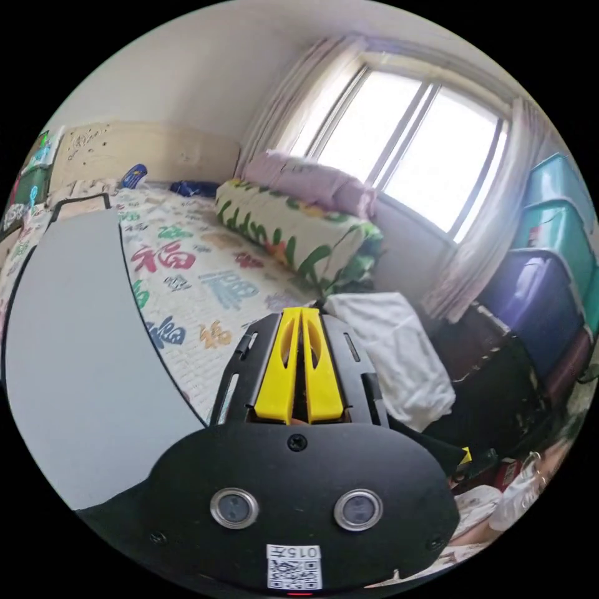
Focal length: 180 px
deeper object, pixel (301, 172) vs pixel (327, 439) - pixel (301, 172)
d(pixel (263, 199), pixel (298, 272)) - 0.481 m
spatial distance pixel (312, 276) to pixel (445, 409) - 0.710 m
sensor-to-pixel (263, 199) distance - 0.870 m
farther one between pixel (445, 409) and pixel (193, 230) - pixel (193, 230)
